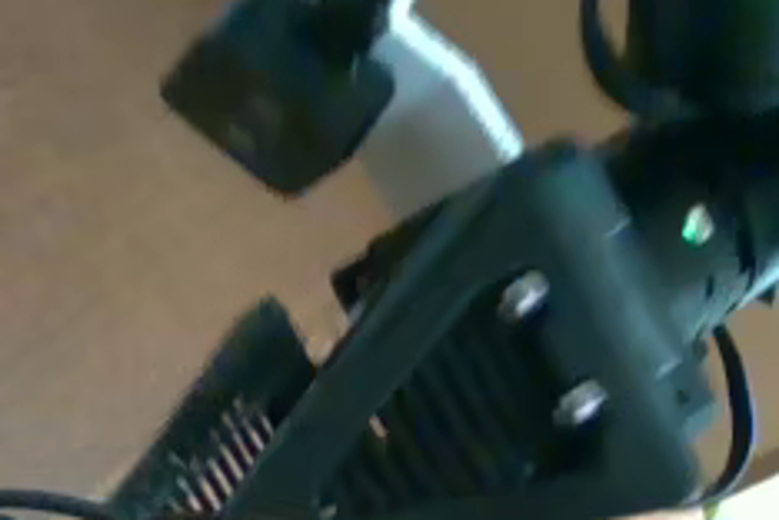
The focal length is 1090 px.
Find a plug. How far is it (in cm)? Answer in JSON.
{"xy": [277, 88], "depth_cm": 23.1}
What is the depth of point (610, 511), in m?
0.189
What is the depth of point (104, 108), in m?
0.511
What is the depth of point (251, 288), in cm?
53.2
